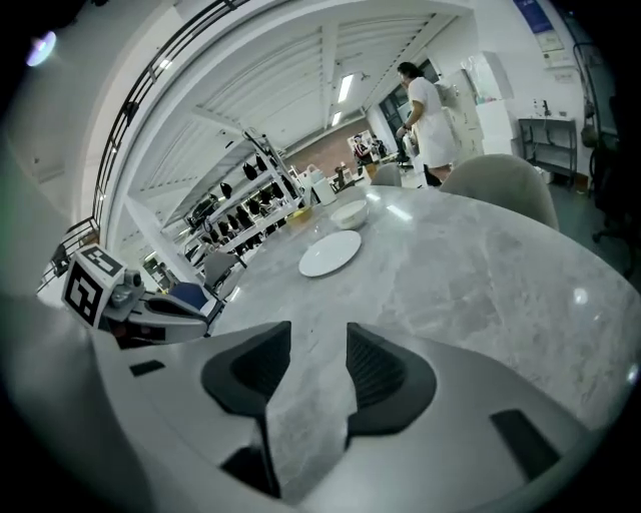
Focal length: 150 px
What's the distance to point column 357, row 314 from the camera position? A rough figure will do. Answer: 19 cm
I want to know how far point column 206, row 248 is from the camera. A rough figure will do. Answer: 202 cm
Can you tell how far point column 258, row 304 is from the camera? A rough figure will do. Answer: 33 cm
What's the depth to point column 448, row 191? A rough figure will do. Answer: 32 cm
